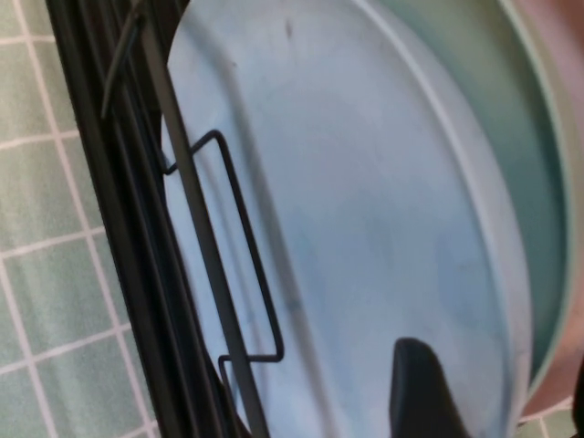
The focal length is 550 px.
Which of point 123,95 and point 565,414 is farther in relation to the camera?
point 565,414

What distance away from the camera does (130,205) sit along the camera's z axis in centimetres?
26.1

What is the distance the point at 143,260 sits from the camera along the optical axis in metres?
0.260

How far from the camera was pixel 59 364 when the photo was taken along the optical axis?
0.249m

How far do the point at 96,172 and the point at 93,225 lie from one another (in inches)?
1.02

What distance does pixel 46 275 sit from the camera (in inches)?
9.95

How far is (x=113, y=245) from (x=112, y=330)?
0.041 metres

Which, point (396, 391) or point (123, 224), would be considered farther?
point (123, 224)

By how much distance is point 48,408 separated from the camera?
0.243 m

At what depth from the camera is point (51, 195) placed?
0.259 meters

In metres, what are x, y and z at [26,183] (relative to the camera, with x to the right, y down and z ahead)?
(-0.119, -0.019, 0.255)

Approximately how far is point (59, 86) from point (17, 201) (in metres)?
0.060

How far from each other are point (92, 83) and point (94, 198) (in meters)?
0.054

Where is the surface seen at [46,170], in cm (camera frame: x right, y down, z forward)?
(-11.2, -2.6, 26.0)

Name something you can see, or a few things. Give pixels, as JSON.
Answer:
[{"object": "plate", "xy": [365, 210]}]

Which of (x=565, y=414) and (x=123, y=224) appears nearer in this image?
(x=123, y=224)

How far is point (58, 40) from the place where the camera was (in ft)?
0.859

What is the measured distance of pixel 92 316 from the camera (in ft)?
0.846
